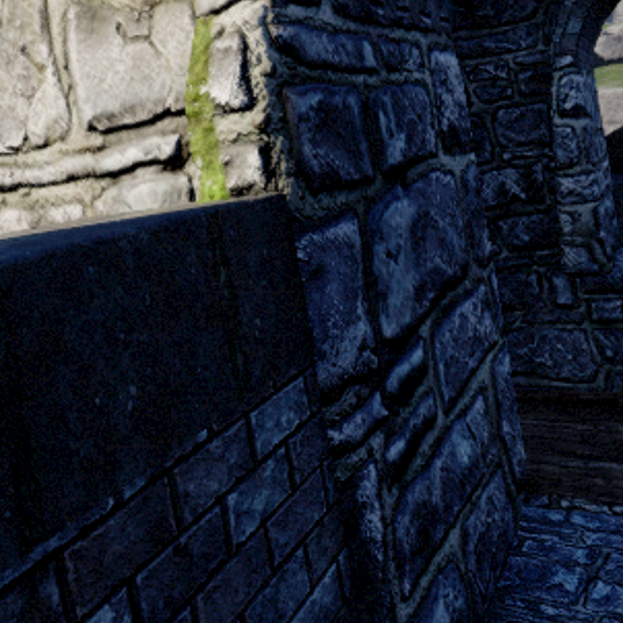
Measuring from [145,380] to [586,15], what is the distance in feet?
29.6

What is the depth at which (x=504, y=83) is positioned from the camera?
30.3 feet

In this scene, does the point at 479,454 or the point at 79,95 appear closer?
the point at 79,95

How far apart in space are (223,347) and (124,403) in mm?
376

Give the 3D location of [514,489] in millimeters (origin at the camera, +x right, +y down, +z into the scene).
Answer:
(1110, 943, 4079)

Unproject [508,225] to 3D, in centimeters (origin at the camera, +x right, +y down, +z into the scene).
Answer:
(282, -131, 982)

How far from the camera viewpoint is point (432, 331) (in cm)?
308

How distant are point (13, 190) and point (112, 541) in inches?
78.9

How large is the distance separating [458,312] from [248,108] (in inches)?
71.6

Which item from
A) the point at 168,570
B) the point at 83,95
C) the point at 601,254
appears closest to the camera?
the point at 168,570

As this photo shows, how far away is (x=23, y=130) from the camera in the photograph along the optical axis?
2750mm

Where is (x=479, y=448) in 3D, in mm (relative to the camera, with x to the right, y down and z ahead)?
(814, 638, 3566)

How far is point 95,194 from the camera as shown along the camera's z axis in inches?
104

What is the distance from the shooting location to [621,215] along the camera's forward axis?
1097cm

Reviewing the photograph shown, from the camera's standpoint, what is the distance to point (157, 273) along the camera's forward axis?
1.55 metres

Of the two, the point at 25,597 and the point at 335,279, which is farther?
the point at 335,279

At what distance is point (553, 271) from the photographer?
9744 mm

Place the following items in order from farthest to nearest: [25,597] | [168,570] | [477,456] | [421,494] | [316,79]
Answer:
1. [477,456]
2. [421,494]
3. [316,79]
4. [168,570]
5. [25,597]

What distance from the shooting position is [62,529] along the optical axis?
1323 mm

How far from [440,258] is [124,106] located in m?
1.66

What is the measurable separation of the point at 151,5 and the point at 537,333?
884 centimetres

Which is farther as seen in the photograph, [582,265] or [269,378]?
[582,265]

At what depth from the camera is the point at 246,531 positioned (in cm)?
186
